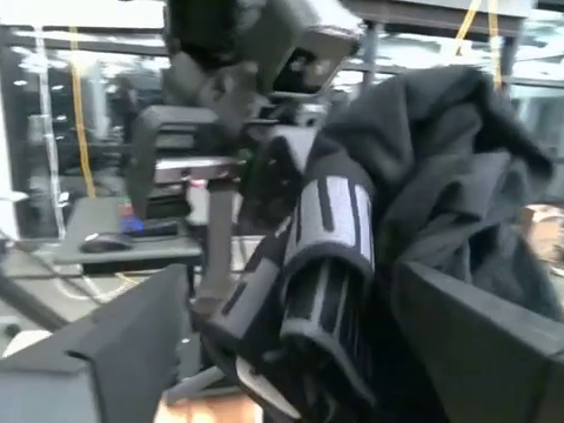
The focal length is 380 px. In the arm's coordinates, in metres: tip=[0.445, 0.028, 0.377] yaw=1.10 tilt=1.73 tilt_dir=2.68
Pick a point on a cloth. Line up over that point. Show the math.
Cloth: at (429, 168)
Spot straight below the gripper: (298, 358)
Offset right in the image ≈ 0.044 m
Offset up in the image ≈ 0.024 m
Image right, in the arm's axes = (cos(yaw), sin(yaw)) = (cos(1.10), sin(1.10)) = (0.454, 0.891)
Image up, in the arm's axes = (-sin(yaw), cos(yaw)) = (-0.891, 0.454)
Move = offset right × image right + offset up × image up = 0.044 × (0.454, 0.891) + 0.024 × (-0.891, 0.454) = (-0.001, 0.050) m
New position = tip + move = (0.445, 0.028) + (-0.001, 0.050) = (0.444, 0.078) m
Length of the move = √((-0.001)² + 0.050²) = 0.050 m
Already lined up (within 0.02 m)? 0.050 ≥ 0.02, so no
